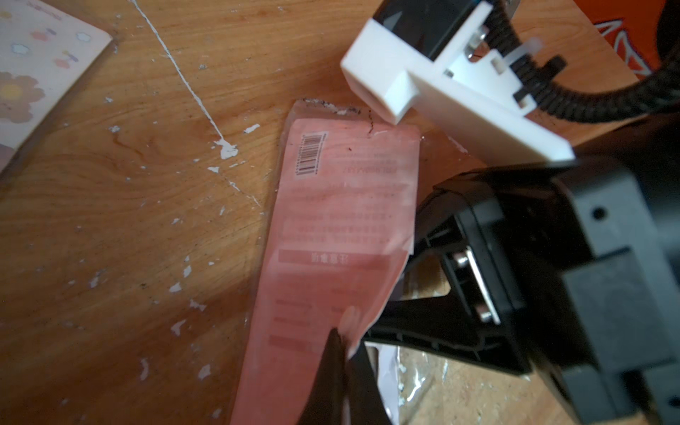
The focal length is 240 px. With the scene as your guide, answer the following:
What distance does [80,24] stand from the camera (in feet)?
0.460

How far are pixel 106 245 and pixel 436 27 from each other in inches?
6.79

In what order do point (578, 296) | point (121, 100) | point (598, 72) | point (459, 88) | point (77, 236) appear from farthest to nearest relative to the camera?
point (598, 72) > point (121, 100) > point (77, 236) > point (459, 88) > point (578, 296)

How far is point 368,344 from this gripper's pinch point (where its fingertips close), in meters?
0.035

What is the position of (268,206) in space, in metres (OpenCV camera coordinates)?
(-0.044, 0.000, 0.141)

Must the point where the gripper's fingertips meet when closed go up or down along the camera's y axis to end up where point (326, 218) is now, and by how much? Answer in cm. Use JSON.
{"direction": "up", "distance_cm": 4.5}

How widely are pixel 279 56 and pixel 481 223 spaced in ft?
0.567

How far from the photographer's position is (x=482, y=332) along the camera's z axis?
90 millimetres

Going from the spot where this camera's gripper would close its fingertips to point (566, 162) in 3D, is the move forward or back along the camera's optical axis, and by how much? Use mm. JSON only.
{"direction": "back", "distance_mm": 23}

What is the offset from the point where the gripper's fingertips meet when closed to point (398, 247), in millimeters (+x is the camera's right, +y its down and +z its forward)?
(25, -33, 10)

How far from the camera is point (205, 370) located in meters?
0.109

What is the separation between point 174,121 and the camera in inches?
5.55

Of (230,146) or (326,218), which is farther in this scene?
(230,146)

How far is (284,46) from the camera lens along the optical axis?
0.595 ft

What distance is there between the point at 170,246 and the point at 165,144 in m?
0.056

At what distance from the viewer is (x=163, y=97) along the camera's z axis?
0.143 m

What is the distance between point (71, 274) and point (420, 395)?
18.0 cm

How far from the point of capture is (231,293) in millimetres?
122

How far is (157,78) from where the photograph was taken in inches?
5.76

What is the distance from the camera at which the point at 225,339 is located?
115mm

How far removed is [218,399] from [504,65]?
17.8cm

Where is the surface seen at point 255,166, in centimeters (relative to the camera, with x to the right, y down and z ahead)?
(-5.4, -2.3, 14.6)

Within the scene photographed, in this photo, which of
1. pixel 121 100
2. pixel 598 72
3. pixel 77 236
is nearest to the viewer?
pixel 77 236

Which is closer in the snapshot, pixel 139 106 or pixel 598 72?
pixel 139 106

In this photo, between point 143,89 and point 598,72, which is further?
point 598,72

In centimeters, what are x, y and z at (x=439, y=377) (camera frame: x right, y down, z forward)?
(5.5, 9.1, 13.6)

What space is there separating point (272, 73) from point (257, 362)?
0.555 ft
